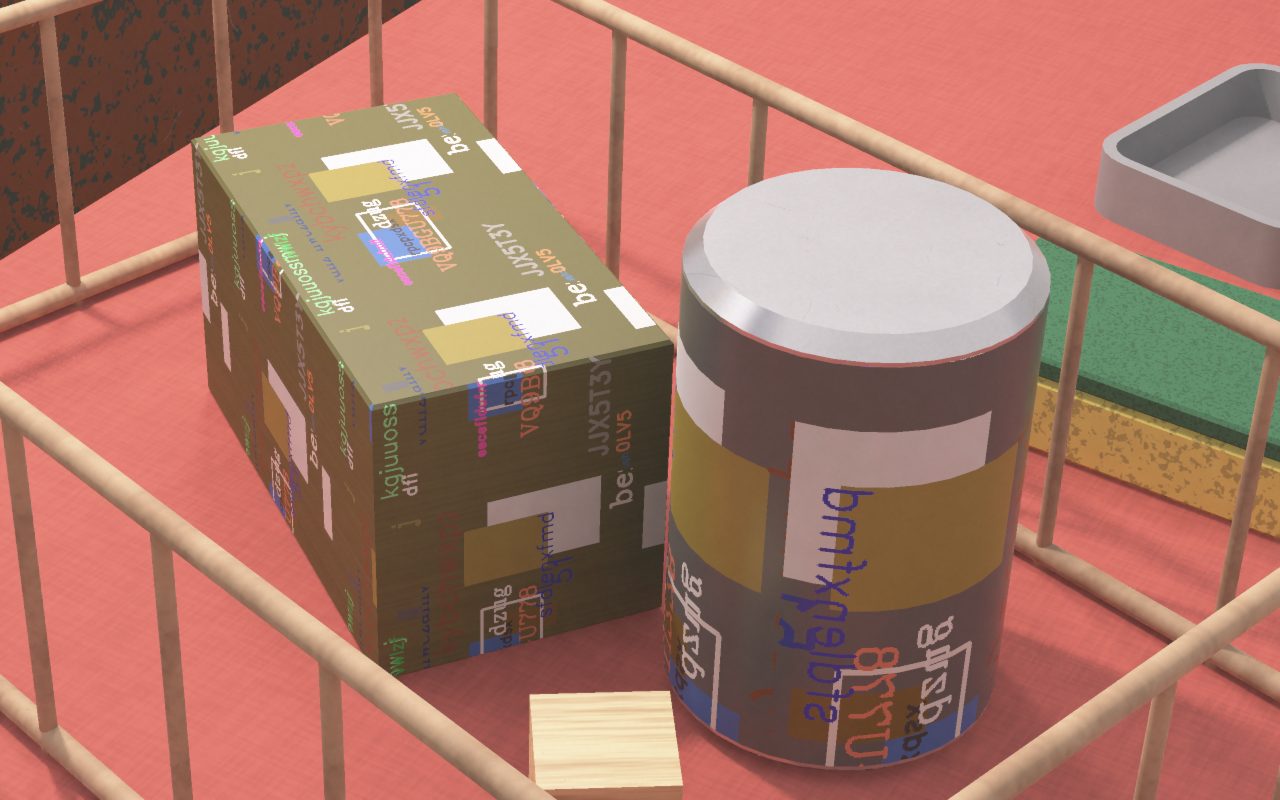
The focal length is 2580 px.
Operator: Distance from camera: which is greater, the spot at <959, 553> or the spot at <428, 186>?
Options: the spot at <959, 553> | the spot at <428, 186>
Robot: the spot at <428, 186>
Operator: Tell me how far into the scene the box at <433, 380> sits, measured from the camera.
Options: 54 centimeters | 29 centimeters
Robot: 54 centimeters
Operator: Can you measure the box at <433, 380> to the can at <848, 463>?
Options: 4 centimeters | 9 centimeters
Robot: 9 centimeters
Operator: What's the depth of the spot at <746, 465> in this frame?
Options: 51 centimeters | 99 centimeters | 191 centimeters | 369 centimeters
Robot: 51 centimeters
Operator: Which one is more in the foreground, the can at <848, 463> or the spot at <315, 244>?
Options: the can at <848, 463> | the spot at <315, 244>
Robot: the can at <848, 463>
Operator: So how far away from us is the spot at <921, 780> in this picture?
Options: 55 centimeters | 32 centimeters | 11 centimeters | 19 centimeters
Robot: 55 centimeters
